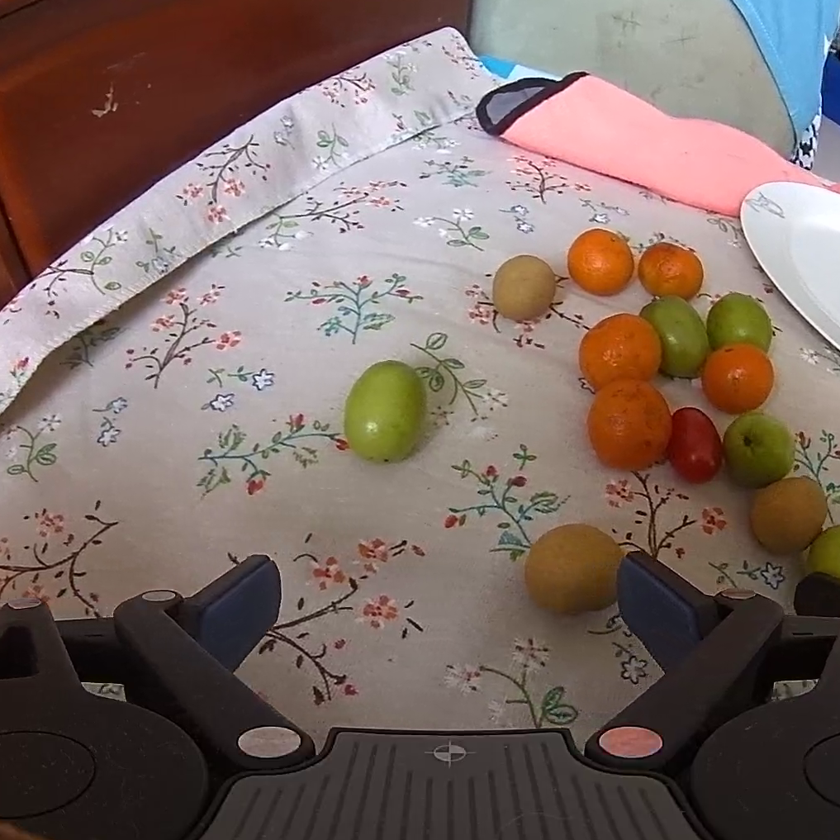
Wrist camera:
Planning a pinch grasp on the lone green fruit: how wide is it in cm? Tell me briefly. The width of the lone green fruit is 2.8 centimeters.
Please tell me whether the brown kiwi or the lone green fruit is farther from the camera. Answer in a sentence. Between the lone green fruit and the brown kiwi, the one that lies farther from the camera is the lone green fruit.
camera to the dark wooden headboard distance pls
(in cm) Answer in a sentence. Judging by eye, the dark wooden headboard is 24.8 centimeters from the camera.
